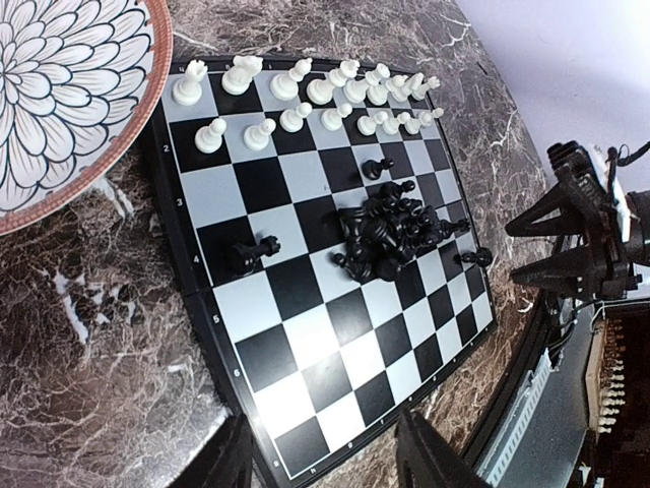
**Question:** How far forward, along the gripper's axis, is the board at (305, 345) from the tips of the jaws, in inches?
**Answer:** Around 3.9 inches.

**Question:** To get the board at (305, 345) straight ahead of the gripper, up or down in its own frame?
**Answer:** Down.

